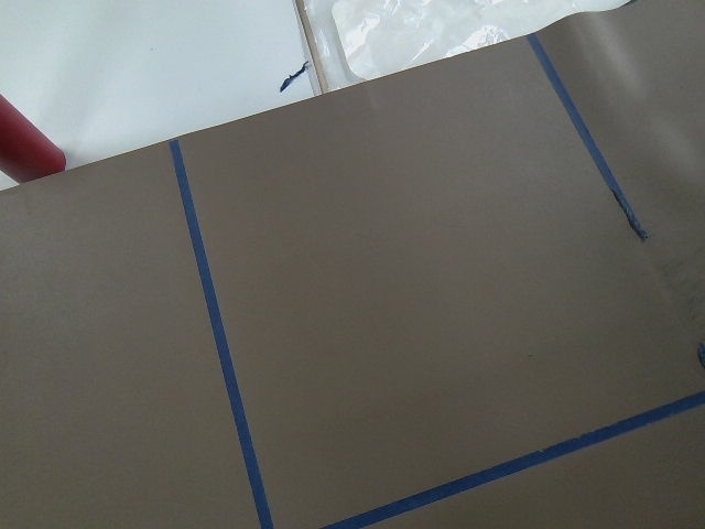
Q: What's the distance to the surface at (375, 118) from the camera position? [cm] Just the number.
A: 53.2
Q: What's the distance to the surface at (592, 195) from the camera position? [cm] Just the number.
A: 49.7
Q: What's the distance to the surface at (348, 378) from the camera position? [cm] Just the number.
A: 45.1
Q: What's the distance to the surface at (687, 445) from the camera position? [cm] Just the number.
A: 42.5
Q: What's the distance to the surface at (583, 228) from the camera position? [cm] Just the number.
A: 48.7
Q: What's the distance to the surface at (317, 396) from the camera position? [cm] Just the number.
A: 44.7
